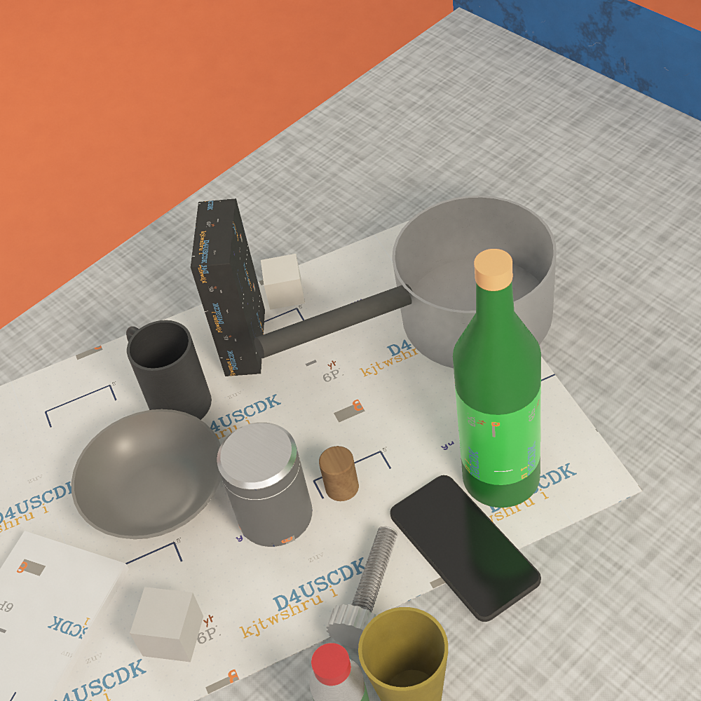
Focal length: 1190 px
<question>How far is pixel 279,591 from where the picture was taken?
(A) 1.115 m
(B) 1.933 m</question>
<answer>A</answer>
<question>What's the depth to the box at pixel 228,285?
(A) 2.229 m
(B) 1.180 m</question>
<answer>B</answer>
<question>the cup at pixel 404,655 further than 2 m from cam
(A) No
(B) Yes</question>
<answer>A</answer>
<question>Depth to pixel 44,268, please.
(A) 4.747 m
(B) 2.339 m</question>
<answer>B</answer>
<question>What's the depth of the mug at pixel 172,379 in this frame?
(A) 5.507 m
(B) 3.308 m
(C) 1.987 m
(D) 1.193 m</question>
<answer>D</answer>
